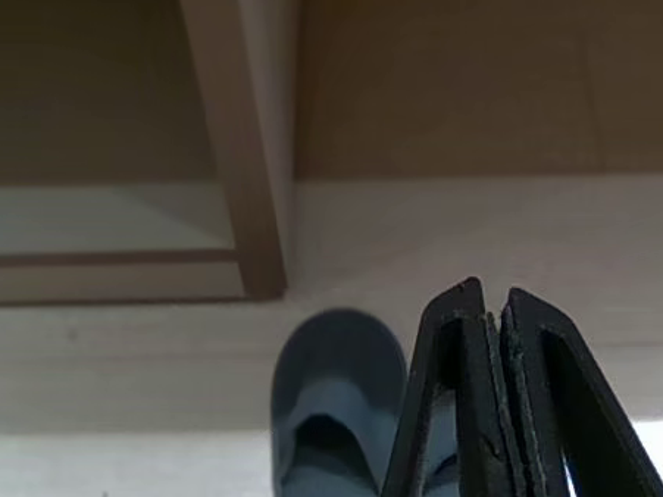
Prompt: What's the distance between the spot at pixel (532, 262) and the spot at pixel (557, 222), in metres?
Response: 0.051 metres

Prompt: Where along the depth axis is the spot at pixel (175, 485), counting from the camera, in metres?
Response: 0.749 metres

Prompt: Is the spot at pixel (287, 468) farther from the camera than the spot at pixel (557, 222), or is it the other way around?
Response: the spot at pixel (557, 222)

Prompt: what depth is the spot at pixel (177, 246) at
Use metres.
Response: 0.793 metres

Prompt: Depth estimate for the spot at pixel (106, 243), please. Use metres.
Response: 0.799 metres

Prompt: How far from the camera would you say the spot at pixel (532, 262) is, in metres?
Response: 0.850 metres

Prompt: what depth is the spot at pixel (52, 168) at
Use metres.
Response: 0.847 metres

